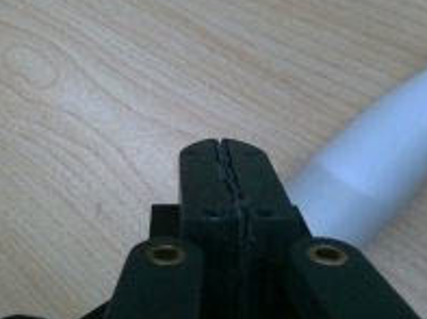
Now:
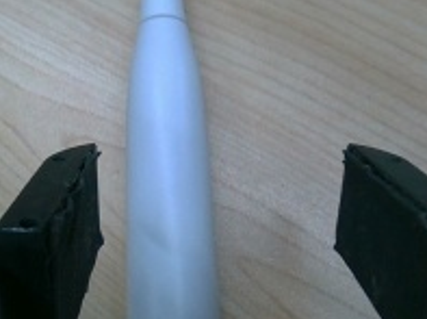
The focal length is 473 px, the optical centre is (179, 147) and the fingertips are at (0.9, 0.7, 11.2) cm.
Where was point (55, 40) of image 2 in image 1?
[170, 61]
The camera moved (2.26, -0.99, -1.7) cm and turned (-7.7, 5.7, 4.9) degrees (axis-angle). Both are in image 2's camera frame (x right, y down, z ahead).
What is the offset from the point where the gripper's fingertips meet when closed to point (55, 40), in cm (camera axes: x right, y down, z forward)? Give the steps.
Same point in image 1: (170, 61)
Lens distortion: small
Corrected for the turn = (170, 61) rotated by (7.7, -5.7, -4.9) degrees = (111, -4)
Shift in x = 111 − 55 = 56 px
Pixels from centre = 111 − 179 = -68 px
Depth = (focal length × move right − pixels from centre × move ahead) ÷ shift = (473 × 2.26 − (-68) × (-1.7)) ÷ 56 = (1068.98 − 115.6) ÷ 56 = 953.38 ÷ 56 = 17.0 cm
Right of the camera = (x − centre x) × depth ÷ focal length = (55 − 179) × 17.0 ÷ 473 = -4.5 cm
Down from the camera = (y − centre y) × depth ÷ focal length = (40 − 147) × 17.0 ÷ 473 = -3.8 cm
Offset = (right, down, depth) − fingertips = (-4.5, -3.8, 17.0) − (0.9, 0.7, 11.2) = (-5.4, -4.5, 5.8) cm
Between the fingers? no
